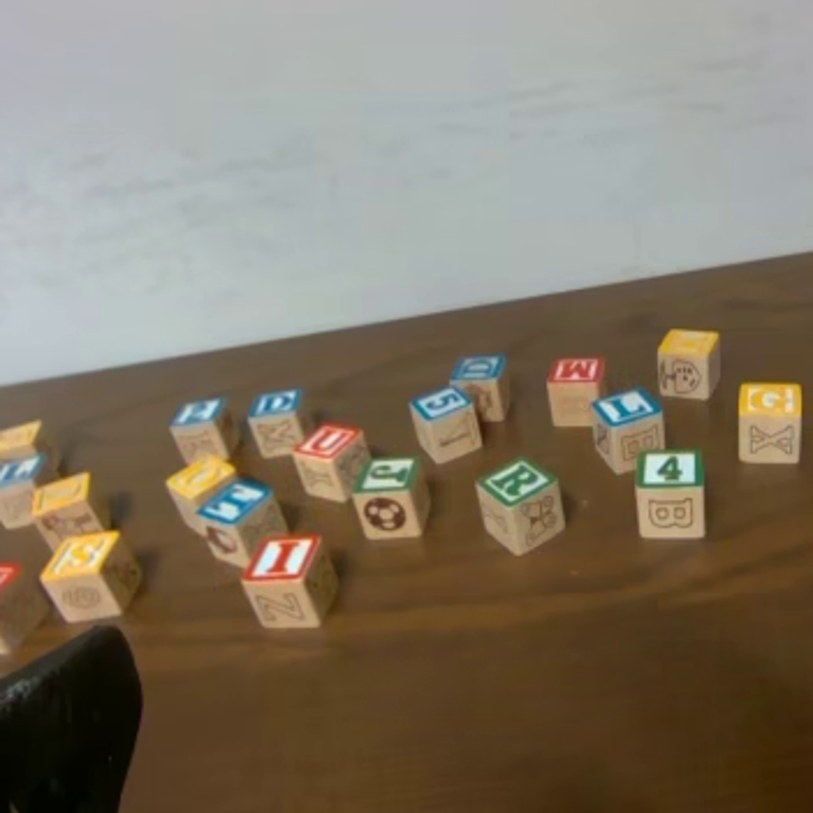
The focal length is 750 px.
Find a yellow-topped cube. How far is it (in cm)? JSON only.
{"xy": [691, 346], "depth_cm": 44.6}
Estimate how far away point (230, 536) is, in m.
0.37
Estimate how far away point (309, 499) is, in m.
0.43
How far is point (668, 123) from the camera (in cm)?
55.3
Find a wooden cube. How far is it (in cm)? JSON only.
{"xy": [89, 577], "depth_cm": 35.4}
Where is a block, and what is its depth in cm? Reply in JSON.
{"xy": [522, 510], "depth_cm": 34.8}
